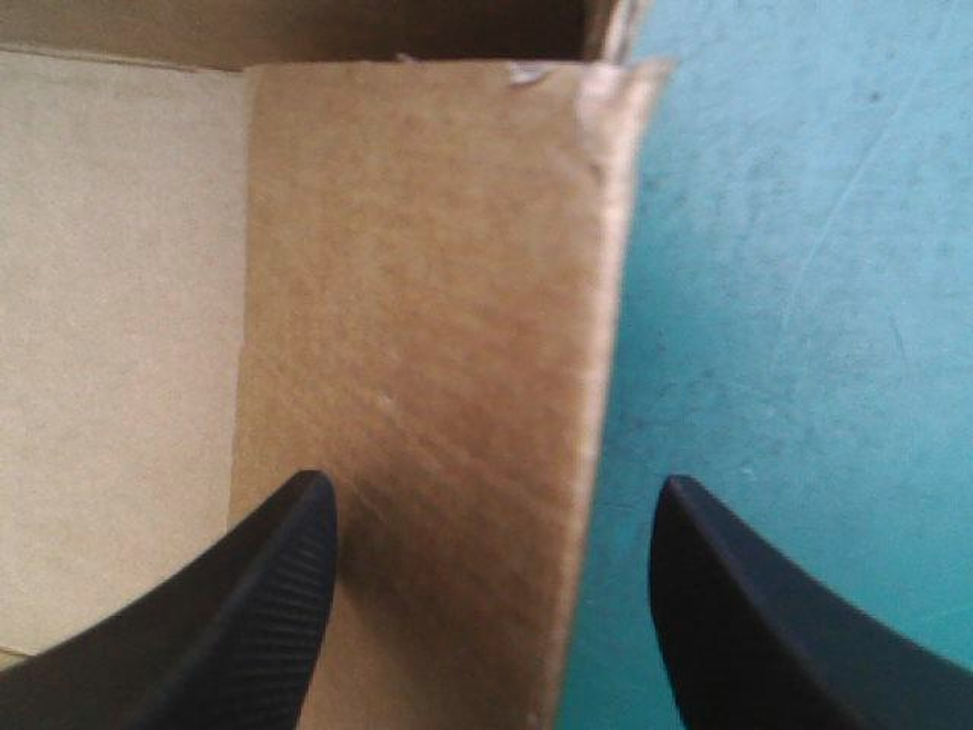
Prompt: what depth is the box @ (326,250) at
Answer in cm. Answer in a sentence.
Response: The box is at a depth of 12.9 cm.

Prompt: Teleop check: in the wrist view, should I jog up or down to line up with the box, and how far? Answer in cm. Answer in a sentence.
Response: The gripper's vertical error to the box, expressed in its own frame, is 4.0 cm up.

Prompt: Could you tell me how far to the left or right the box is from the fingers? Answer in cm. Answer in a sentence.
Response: Centering the tool tip on the box calls for a sideways translation of 2.9 cm to the left.

